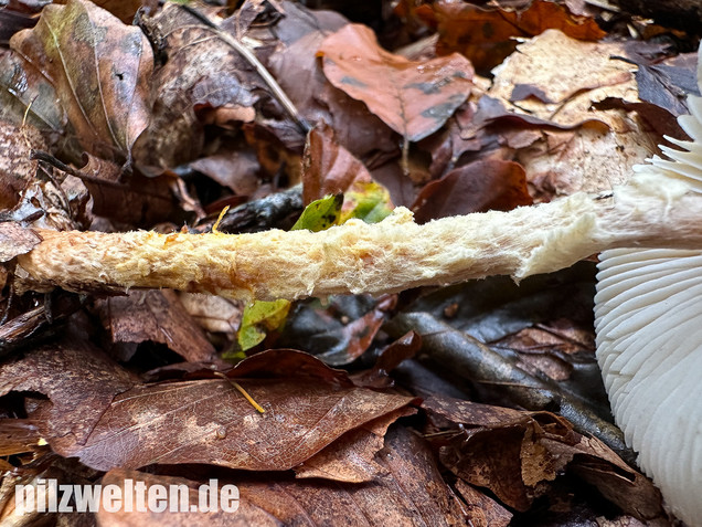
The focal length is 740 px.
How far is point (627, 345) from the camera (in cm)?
14.6
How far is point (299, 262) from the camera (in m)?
0.14
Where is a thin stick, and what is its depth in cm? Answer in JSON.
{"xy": [255, 64], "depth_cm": 21.2}
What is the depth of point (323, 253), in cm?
14.1
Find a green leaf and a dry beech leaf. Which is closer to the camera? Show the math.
Green leaf: pixel (282, 307), depth ~ 16.3 cm
Dry beech leaf: pixel (233, 417), depth ~ 13.9 cm
Compare the depths: 13.9 < 16.3
Answer: dry beech leaf
